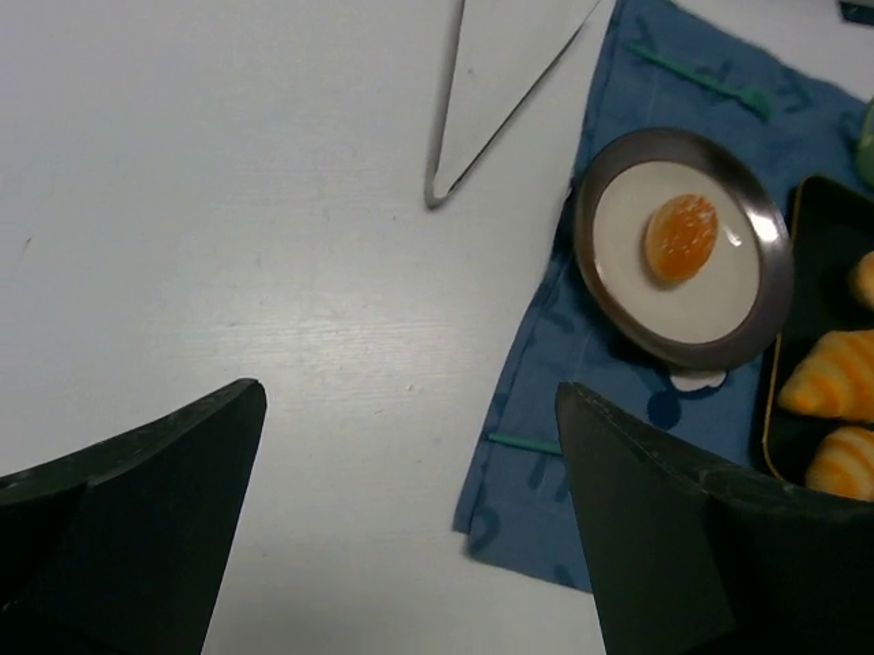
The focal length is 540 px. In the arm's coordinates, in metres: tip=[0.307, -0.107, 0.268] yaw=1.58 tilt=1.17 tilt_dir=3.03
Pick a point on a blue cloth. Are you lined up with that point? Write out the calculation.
Blue cloth: at (514, 512)
Where the gripper would land, going straight down: (327, 444)
Error right in the picture ≈ 0.142 m
Error up in the picture ≈ -0.048 m
Picture right, in the arm's axes = (cos(yaw), sin(yaw)) = (cos(1.58), sin(1.58)) = (-0.009, 1.000)
Picture up, in the arm's axes = (-sin(yaw), cos(yaw)) = (-1.000, -0.009)
Move = error right · picture right + error up · picture up = 0.142 · (-0.009, 1.000) + (-0.048) · (-1.000, -0.009) = (0.047, 0.142) m
Goal = tip + move = (0.307, -0.107) + (0.047, 0.142) = (0.354, 0.035) m
Distance to move = √(0.047² + 0.142²) = 0.150 m
Lined up (within 0.02 m)? 0.150 ≥ 0.02, so no
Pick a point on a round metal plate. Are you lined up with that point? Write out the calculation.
Round metal plate: at (660, 143)
Where the gripper would land, going straight down: (327, 444)
Error right in the picture ≈ 0.280 m
Error up in the picture ≈ 0.269 m
Picture right, in the arm's axes = (cos(yaw), sin(yaw)) = (cos(1.58), sin(1.58)) = (-0.009, 1.000)
Picture up, in the arm's axes = (-sin(yaw), cos(yaw)) = (-1.000, -0.009)
Move = error right · picture right + error up · picture up = 0.280 · (-0.009, 1.000) + 0.269 · (-1.000, -0.009) = (-0.272, 0.278) m
Goal = tip + move = (0.307, -0.107) + (-0.272, 0.278) = (0.035, 0.171) m
Distance to move = √((-0.272)² + 0.278²) = 0.389 m
Lined up (within 0.02 m)? 0.389 ≥ 0.02, so no
